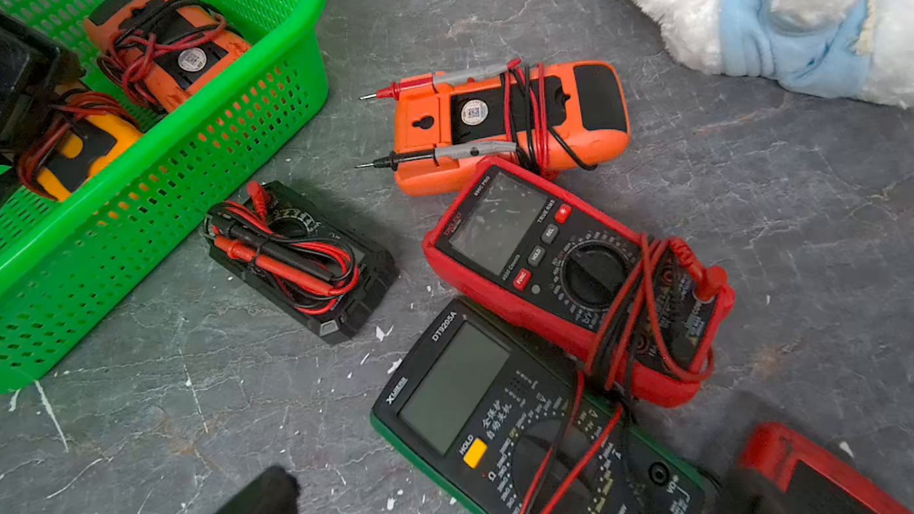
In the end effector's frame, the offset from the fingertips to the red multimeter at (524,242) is 0.002 m to the right, 0.033 m down and 0.169 m forward.
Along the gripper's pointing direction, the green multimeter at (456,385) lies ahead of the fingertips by 0.124 m.
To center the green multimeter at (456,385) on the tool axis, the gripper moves 0.036 m to the left and 0.094 m down.
